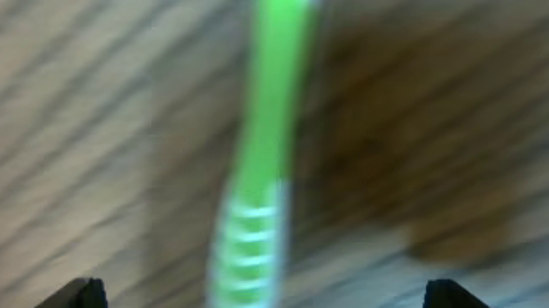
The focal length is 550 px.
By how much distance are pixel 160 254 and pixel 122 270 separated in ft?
0.035

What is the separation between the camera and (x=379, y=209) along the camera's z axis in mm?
110

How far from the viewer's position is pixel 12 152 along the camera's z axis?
0.121 metres

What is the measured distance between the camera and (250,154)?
11.2cm

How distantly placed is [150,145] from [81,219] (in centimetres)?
2.5

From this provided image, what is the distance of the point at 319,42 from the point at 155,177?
0.045 m

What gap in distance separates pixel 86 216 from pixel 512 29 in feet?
0.312

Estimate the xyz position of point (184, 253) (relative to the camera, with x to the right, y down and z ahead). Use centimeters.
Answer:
(-2.0, 2.1, 12.0)

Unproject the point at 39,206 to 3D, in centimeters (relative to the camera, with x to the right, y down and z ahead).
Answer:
(-5.4, 1.2, 12.4)

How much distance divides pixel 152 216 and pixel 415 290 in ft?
0.187

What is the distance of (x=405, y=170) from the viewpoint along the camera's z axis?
0.107 meters

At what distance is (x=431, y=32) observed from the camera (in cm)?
9.9

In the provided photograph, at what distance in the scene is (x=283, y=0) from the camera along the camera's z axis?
0.335 feet

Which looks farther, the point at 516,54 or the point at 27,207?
the point at 27,207

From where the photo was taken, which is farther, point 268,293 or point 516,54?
point 268,293

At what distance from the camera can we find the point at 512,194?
0.345 feet

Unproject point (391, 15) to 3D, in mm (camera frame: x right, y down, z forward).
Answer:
(21, -25, 100)

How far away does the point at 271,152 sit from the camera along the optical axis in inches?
4.35

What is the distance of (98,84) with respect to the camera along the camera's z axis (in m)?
0.113
